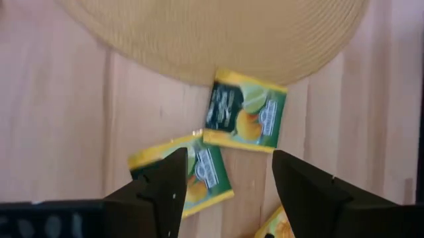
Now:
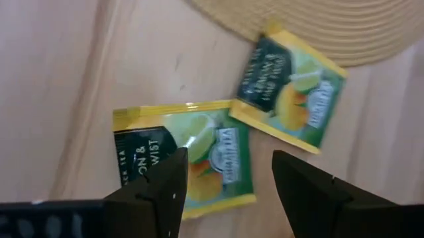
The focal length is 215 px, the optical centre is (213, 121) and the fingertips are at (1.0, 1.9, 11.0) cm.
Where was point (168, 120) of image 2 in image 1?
[162, 153]
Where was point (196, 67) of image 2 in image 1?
[173, 114]
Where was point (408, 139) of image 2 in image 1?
[351, 126]
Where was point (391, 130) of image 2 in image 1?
[335, 122]
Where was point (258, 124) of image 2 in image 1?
[225, 143]
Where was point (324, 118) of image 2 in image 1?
[274, 126]
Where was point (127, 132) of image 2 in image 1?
[138, 167]
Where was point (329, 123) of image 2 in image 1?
[280, 129]
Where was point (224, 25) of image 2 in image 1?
[187, 81]
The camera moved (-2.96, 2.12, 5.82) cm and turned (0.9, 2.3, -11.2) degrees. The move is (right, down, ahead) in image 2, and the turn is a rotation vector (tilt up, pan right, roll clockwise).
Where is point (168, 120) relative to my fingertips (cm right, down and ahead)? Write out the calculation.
In image 1: (162, 153)
Lens distortion: small
Without the rotation = (162, 153) rotated by (-0.9, -2.3, 11.2) degrees = (147, 145)
Disparity in y = 145 - 120 = 25 px
Pixels from centre = 145 - 121 = 24 px
Depth = (focal length × move down - pixels from centre × move ahead) / disparity = (215 × 2.12 - 24 × 5.82) / 25 = (455.8 - 139.68) / 25 = 316.12 / 25 = 12.6 cm
Right of the camera = (x - centre x) × depth / focal length = (168 - 213) × 12.6 / 215 = -2.6 cm
Down from the camera = (y - centre y) × depth / focal length = (120 - 121) × 12.6 / 215 = -0.1 cm
From the fingertips = (right, down, depth) - fingertips = (-2.6, -0.1, 12.6) - (1.0, 1.9, 11.0) = (-3.6, -2.0, 1.6) cm
Between the fingers? no
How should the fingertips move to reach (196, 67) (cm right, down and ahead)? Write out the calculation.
In image 1: (173, 114)
Lens distortion: small
Without the rotation = (173, 114) rotated by (-0.9, -2.3, 11.2) degrees = (166, 109)
Disparity in y = 109 - 67 = 42 px
Pixels from centre = 109 - 121 = -12 px
Depth = (focal length × move down - pixels from centre × move ahead) / disparity = (215 × 2.12 - (-12) × 5.82) / 42 = (455.8 - (-69.84)) / 42 = 525.64 / 42 = 12.5 cm
Right of the camera = (x - centre x) × depth / focal length = (196 - 213) × 12.5 / 215 = -1.0 cm
Down from the camera = (y - centre y) × depth / focal length = (67 - 121) × 12.5 / 215 = -3.1 cm
From the fingertips = (right, down, depth) - fingertips = (-1.0, -3.1, 12.5) - (1.0, 1.9, 11.0) = (-2.0, -5.0, 1.5) cm
Between the fingers? no
